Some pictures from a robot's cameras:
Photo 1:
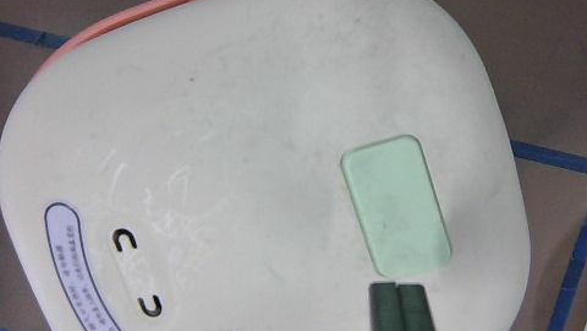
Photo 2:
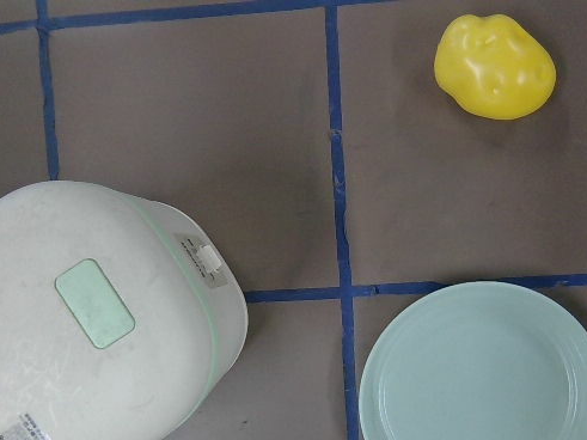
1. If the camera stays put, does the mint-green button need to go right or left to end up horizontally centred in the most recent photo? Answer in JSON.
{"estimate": "right"}
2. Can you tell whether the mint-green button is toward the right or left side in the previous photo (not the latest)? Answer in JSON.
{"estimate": "right"}
